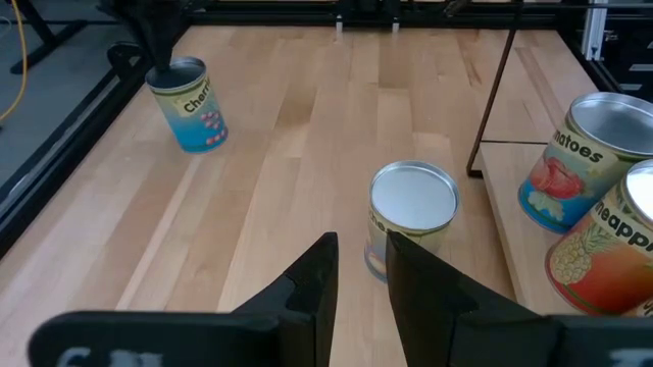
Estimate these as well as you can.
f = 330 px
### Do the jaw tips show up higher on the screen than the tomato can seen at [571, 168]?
no

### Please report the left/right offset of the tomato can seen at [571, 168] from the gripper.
right 16.8 centimetres

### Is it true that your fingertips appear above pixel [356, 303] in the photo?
yes

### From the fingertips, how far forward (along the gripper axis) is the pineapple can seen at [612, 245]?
about 7.9 centimetres

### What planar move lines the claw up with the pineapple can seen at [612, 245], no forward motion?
right 16.2 centimetres; down 4.6 centimetres

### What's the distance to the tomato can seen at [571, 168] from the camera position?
about 24.1 centimetres

